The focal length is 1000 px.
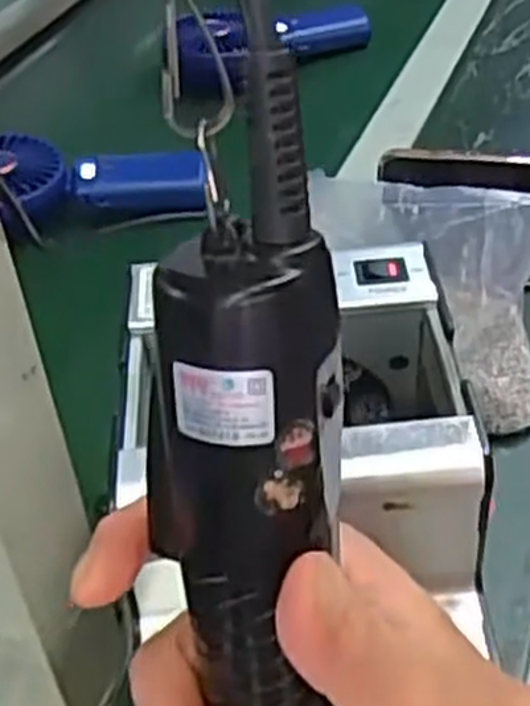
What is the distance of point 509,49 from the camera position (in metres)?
0.801

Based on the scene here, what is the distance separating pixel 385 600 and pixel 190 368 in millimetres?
93

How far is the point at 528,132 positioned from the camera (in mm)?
707

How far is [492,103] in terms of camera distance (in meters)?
0.734

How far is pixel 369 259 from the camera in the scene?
0.405 m

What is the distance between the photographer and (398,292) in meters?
0.393

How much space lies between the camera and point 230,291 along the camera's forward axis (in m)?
0.198

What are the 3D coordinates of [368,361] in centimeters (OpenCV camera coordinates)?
(4.3, 0.3, 41.3)

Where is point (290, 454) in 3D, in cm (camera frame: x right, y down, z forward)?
(0.6, 2.0, 21.2)

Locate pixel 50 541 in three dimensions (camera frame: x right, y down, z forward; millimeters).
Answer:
(-73, 63, 366)

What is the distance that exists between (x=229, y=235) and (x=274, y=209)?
13 millimetres

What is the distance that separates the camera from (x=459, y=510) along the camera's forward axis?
348mm

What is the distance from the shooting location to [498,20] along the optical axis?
2.711ft

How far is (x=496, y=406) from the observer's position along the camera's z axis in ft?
1.686
